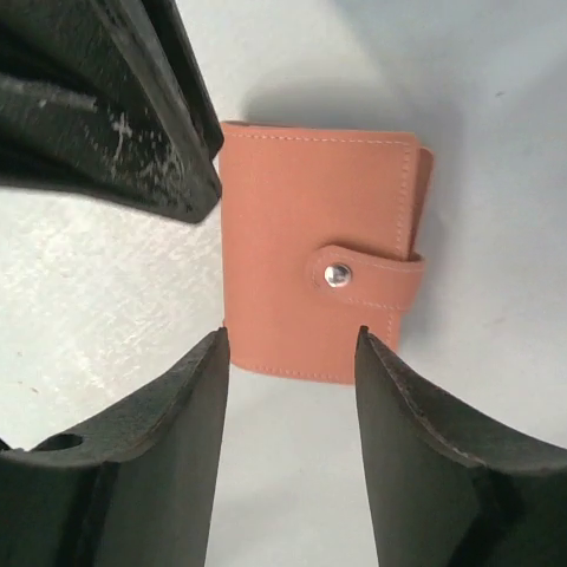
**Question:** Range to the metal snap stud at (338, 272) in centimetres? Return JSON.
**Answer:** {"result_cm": 19.0}

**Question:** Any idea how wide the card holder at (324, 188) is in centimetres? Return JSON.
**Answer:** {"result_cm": 7.8}

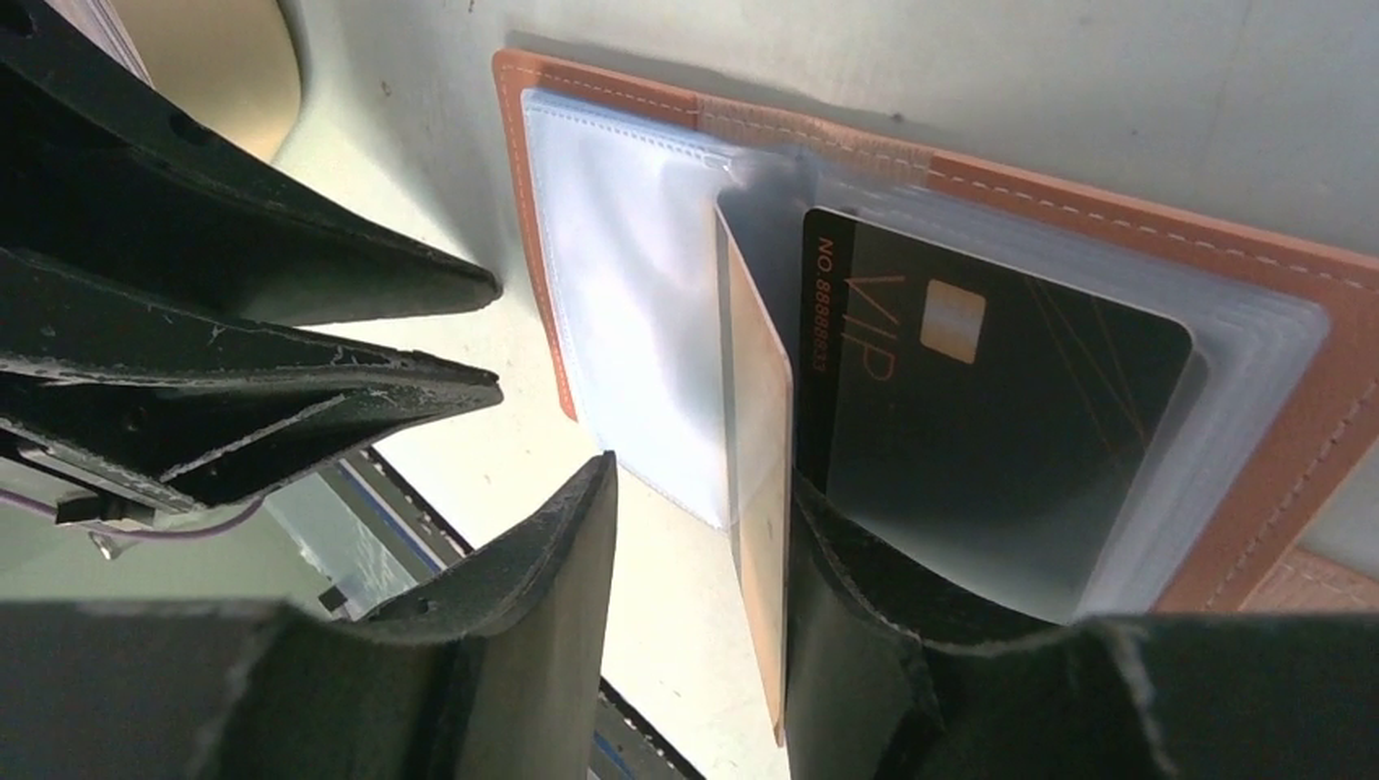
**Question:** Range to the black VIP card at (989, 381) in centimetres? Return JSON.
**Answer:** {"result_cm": 10.1}

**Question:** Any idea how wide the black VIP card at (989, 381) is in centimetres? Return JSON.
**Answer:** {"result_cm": 5.2}

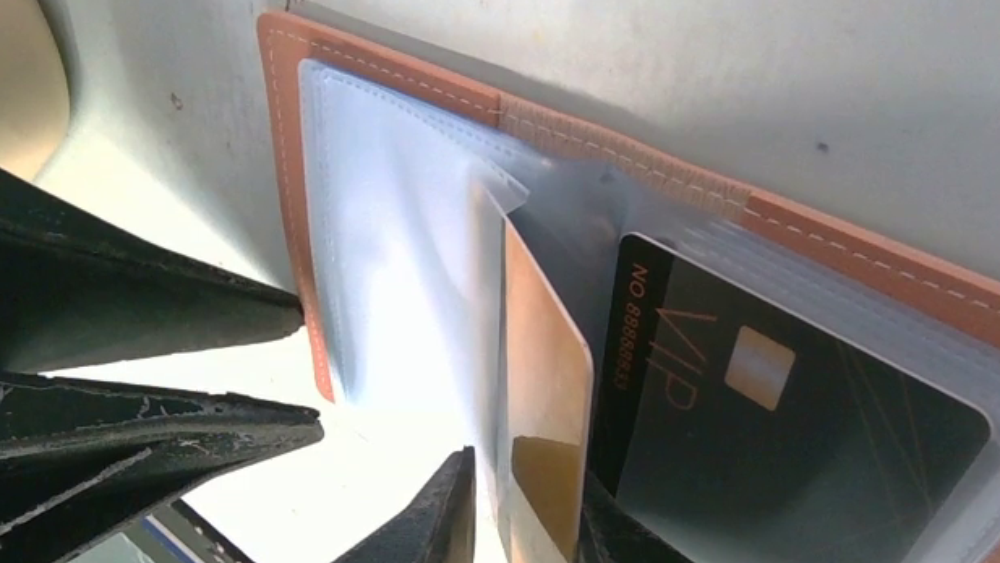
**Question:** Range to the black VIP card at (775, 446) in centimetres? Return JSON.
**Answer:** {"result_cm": 10.8}

